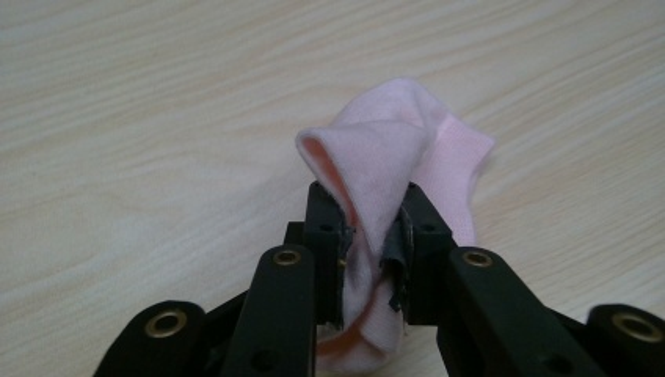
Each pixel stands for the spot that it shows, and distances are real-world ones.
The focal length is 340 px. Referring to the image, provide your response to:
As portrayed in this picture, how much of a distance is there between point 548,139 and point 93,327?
0.18 metres

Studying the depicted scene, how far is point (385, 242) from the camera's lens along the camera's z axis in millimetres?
85

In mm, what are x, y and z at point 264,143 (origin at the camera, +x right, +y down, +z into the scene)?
(-28, -19, 140)

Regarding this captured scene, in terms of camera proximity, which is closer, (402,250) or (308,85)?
(402,250)

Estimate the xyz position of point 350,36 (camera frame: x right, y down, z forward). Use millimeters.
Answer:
(9, -74, 165)

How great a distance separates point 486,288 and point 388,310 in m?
0.03

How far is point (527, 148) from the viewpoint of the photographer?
0.454 ft

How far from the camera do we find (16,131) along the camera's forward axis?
0.472ft

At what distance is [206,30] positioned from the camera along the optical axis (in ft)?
0.55

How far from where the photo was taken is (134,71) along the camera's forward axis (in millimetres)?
157

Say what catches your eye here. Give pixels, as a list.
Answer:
- small pale pink cotton sock (392, 157)

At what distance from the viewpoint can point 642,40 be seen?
0.16 metres

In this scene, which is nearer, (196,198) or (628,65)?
(196,198)

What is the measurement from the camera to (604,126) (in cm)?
14.3

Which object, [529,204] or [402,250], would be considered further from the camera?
[529,204]

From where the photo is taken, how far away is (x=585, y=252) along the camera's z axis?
121 millimetres

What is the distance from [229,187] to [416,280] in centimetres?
8.3

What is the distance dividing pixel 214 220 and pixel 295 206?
31mm
